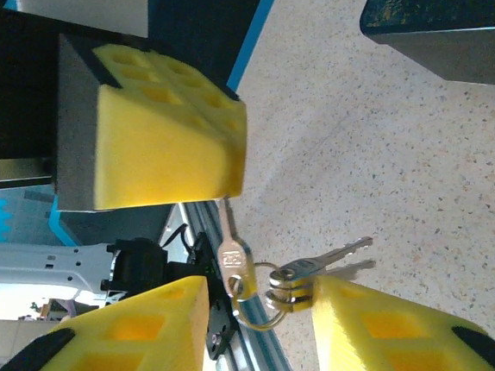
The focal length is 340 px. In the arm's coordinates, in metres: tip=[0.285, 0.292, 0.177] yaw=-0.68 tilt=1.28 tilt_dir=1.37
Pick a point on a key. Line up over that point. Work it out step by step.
Key: at (237, 275)
Going straight down, the gripper lands at: (280, 295)
Gap right in the image ≈ -0.009 m
Gap up in the image ≈ 0.007 m
Image right, in the arm's axes = (cos(yaw), sin(yaw)) = (cos(-0.68), sin(-0.68)) = (0.778, -0.629)
Image up, in the arm's axes = (-sin(yaw), cos(yaw)) = (0.629, 0.778)
Move = gap right · image right + gap up · image up = -0.009 · (0.778, -0.629) + 0.007 · (0.629, 0.778) = (-0.003, 0.011) m
New position = tip + move = (0.285, 0.292) + (-0.003, 0.011) = (0.282, 0.303) m
Length of the move = √((-0.003)² + 0.011²) = 0.011 m
Lined up to begin with (within 0.02 m)? 0.011 < 0.02, so yes
